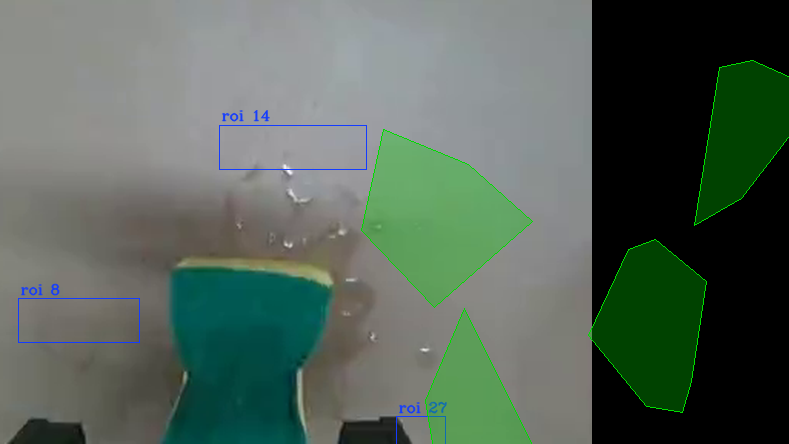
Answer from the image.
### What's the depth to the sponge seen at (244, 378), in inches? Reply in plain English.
10.0 inches from the camera.

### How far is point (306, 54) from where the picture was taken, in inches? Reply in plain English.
It's about 10.5 inches away.

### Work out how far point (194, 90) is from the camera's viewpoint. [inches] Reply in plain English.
The depth is 10.4 inches.

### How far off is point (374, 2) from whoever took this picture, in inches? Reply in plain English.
About 10.5 inches.

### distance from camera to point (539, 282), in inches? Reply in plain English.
Its depth is about 11.3 inches.

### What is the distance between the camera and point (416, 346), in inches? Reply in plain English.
Its depth is about 11.3 inches.

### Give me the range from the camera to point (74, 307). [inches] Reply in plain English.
10.8 inches, roughly.

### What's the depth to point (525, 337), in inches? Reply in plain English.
11.4 inches or so.

